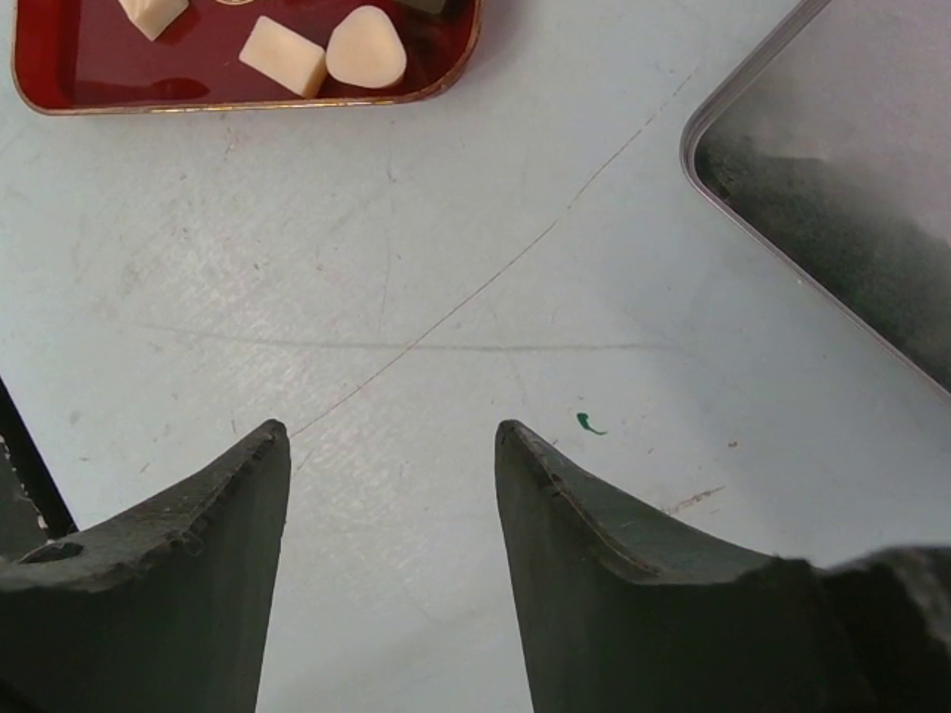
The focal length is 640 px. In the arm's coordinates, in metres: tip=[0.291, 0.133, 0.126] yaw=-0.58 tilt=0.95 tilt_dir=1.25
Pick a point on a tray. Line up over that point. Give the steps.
Tray: pixel (91, 67)
Going straight down, the gripper lands at: (492, 406)
Error right in the image ≈ -0.204 m
Error up in the image ≈ 0.173 m
Image right, in the arm's axes = (cos(yaw), sin(yaw)) = (cos(-0.58), sin(-0.58)) = (0.836, -0.548)
Image up, in the arm's axes = (-sin(yaw), cos(yaw)) = (0.548, 0.836)
Move = error right · image right + error up · image up = -0.204 · (0.836, -0.548) + 0.173 · (0.548, 0.836) = (-0.076, 0.256) m
Target = tip + move = (0.291, 0.133) + (-0.076, 0.256) = (0.215, 0.389) m
Distance to move = √((-0.076)² + 0.256²) = 0.267 m
Already lined up (within 0.02 m)? 0.267 ≥ 0.02, so no
